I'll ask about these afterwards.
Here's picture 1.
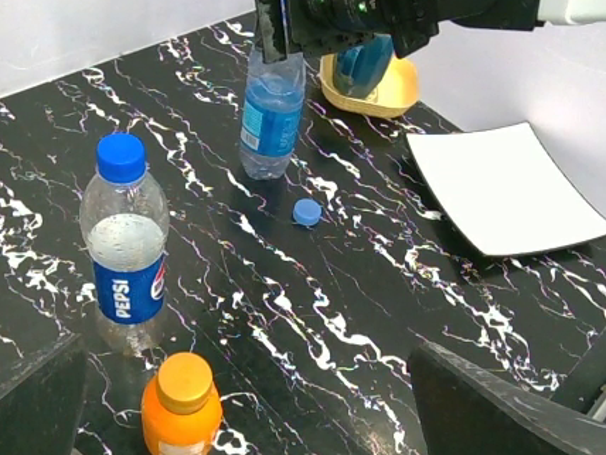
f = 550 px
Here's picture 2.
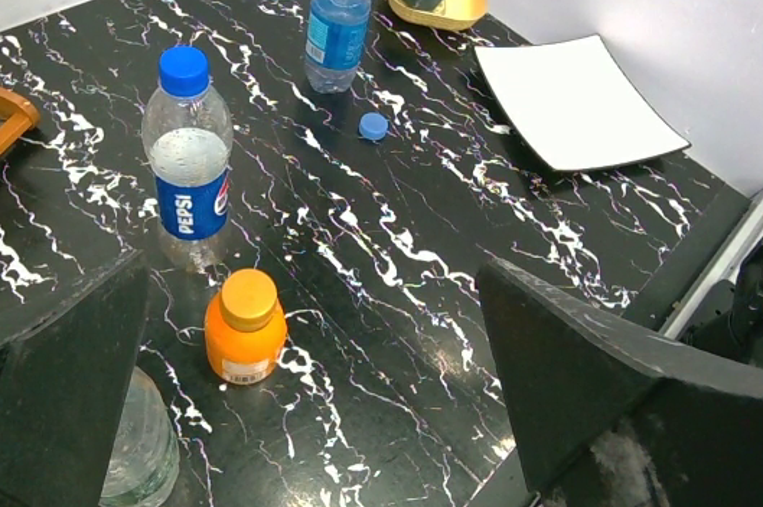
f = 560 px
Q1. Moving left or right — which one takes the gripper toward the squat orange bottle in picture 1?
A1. left

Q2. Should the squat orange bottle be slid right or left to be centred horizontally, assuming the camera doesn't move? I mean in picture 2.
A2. right

